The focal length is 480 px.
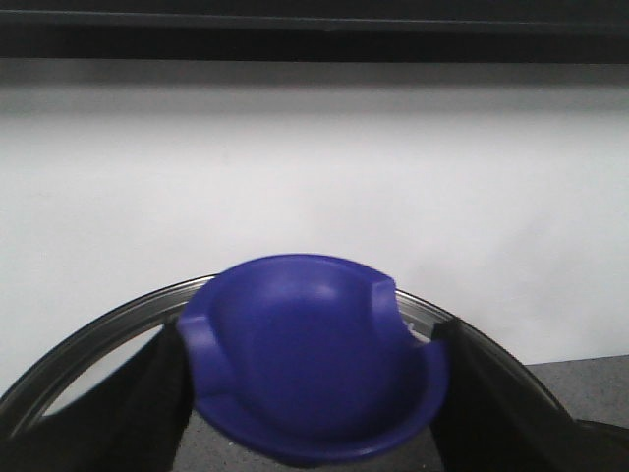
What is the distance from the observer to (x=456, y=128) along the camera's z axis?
1.199 ft

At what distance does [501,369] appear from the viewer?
0.298 ft

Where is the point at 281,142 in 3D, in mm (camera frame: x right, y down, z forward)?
(-24, -53, 347)

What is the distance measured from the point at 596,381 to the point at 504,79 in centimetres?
31.1

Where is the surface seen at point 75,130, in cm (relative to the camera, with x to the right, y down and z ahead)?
(-15.7, -5.6, 32.0)

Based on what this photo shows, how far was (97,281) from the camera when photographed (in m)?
0.368

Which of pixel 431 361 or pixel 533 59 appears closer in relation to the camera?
pixel 431 361

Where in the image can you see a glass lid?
(92, 346)

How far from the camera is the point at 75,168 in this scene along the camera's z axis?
330mm

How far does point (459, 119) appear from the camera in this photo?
363 mm

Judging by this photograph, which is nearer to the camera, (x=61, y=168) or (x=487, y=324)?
(x=61, y=168)

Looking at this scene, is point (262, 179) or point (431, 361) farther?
point (262, 179)

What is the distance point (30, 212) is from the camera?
1.107 ft

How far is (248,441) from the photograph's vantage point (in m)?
0.087

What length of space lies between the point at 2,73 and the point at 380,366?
30.5cm

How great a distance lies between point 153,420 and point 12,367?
0.380 metres

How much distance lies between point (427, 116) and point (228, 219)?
0.166 meters

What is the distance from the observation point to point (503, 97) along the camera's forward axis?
0.362m
